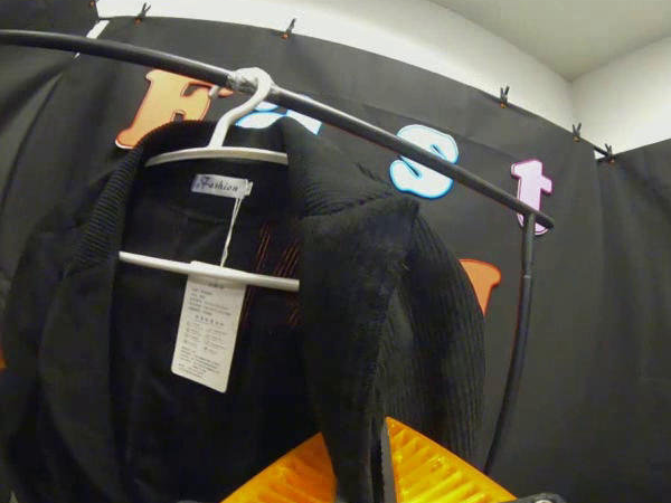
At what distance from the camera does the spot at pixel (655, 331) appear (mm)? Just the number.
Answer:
829
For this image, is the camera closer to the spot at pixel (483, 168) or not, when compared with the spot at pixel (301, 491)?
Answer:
no
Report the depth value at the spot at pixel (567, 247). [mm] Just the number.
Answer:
1040
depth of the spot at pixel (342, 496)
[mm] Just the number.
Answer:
86
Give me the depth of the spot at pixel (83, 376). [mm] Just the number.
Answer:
202
